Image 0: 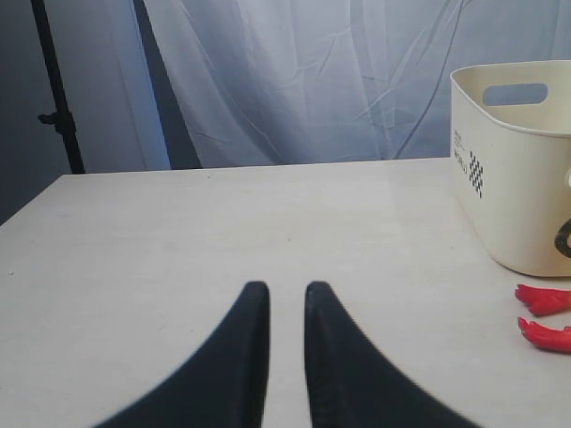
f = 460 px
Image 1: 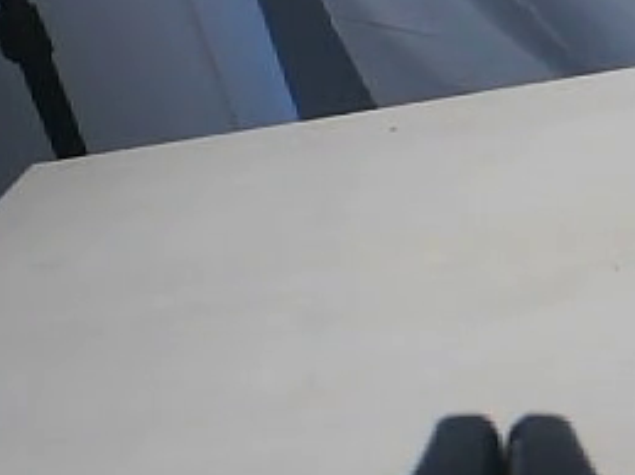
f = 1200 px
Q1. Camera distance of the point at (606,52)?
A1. About 86.9 centimetres from the camera.

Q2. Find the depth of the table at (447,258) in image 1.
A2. Maybe 54.8 centimetres.

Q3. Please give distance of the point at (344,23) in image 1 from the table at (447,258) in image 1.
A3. I get 45.5 centimetres.

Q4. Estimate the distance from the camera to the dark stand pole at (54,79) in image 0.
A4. Maybe 76.3 centimetres.

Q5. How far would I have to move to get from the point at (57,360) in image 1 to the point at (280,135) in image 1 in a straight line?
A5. About 21.3 centimetres.

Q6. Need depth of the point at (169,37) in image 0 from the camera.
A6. Its depth is about 83.0 centimetres.

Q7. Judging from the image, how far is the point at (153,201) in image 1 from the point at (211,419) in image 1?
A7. My estimate is 22.6 centimetres.

